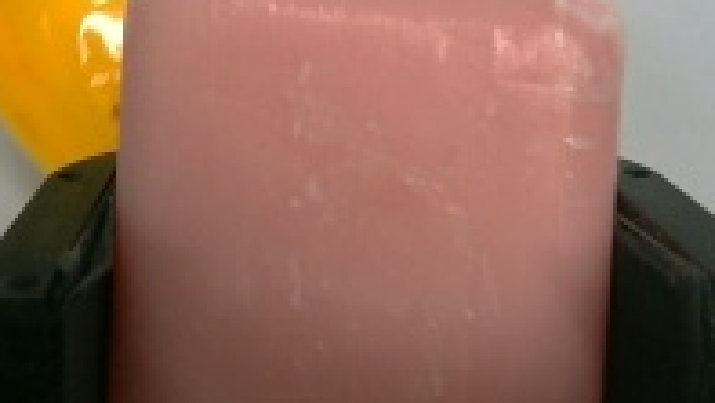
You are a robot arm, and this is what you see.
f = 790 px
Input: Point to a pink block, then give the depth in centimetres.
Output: (x=364, y=274), 7 cm
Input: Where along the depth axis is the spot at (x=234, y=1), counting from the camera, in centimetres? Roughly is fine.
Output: Measured from the camera, the spot at (x=234, y=1) is 6 cm away.
